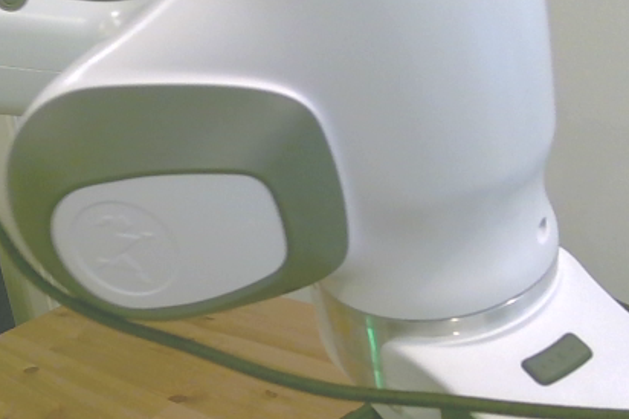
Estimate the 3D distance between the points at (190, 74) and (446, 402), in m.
0.13
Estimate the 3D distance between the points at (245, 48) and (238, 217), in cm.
4.7
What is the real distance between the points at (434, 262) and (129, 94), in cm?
10.4
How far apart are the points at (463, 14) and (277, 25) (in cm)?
4.7
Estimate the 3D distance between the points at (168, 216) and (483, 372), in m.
0.11
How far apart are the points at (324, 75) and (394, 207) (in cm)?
4.5
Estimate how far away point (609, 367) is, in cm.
17.6
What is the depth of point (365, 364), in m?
0.22
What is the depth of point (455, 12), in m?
0.15
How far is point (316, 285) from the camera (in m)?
0.31
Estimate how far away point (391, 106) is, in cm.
15.9
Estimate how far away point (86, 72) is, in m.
0.18
